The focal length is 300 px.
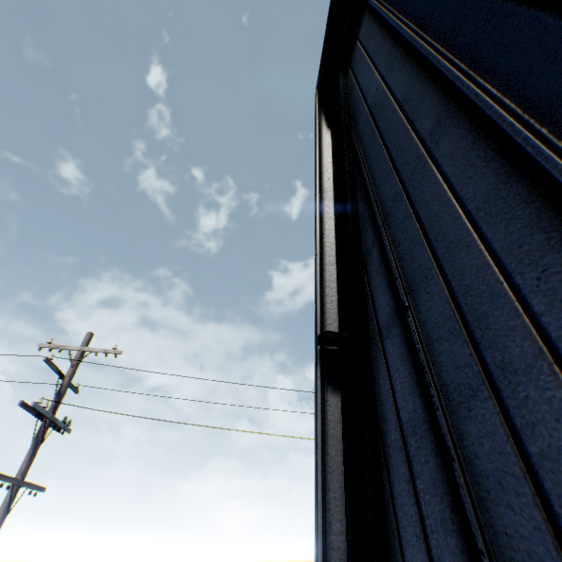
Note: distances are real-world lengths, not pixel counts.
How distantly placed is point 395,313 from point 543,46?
1.79 metres

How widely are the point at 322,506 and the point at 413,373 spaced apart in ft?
5.37

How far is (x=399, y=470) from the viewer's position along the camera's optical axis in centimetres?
224

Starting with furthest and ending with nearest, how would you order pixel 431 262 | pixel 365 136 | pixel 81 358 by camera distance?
pixel 81 358
pixel 365 136
pixel 431 262

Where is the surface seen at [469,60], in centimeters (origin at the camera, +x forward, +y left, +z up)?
(200, -122, 143)

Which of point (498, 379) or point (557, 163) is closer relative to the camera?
point (557, 163)

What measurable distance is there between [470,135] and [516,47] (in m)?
0.44

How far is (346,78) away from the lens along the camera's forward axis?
5.12 m

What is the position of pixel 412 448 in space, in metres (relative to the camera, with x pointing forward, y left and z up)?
(2.11, -0.90, -1.16)

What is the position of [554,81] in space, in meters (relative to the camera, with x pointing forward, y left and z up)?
(1.39, -1.23, 0.90)

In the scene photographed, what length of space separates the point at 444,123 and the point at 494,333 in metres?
1.52

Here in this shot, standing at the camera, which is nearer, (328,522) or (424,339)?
(424,339)

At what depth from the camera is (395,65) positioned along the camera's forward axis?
3.17m

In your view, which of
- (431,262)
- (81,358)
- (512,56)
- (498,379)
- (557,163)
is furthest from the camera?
(81,358)

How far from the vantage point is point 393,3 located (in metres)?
3.42

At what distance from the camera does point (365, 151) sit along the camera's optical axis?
3.78 m

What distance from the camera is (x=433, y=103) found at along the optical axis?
7.76 ft

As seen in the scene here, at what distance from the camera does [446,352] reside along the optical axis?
74.1 inches

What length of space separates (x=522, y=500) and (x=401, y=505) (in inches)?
43.0

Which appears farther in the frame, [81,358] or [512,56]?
[81,358]

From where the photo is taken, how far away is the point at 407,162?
2659 millimetres

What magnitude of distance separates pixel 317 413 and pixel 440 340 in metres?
1.69

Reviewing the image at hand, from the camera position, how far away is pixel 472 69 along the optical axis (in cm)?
196
